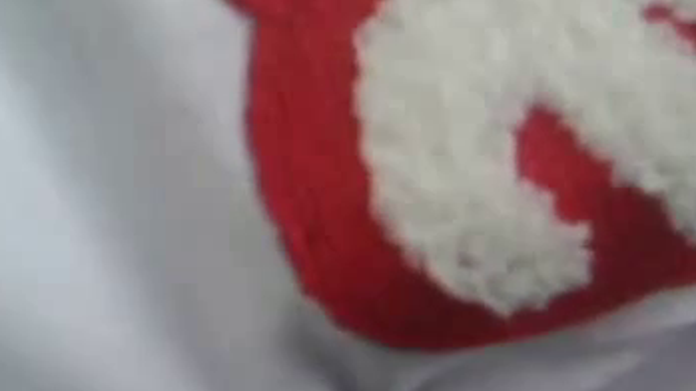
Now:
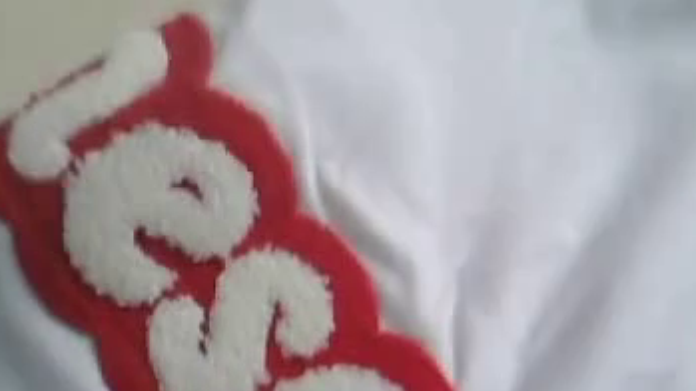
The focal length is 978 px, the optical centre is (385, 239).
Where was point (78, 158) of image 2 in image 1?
out of view
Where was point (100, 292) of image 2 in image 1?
out of view
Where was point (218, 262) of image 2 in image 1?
out of view
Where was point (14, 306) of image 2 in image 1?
out of view
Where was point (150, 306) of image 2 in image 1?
out of view
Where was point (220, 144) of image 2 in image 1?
out of view
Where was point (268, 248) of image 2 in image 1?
out of view
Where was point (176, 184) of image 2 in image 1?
out of view
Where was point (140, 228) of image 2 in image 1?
out of view
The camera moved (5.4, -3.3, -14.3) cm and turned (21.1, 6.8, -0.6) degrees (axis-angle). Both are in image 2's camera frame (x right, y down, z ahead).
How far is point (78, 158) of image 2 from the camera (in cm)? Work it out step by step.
Match in image 1: out of view, so can't triangulate
Depth: about 23.2 cm
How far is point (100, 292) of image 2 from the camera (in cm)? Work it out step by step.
Match in image 1: out of view, so can't triangulate
Depth: about 23.8 cm
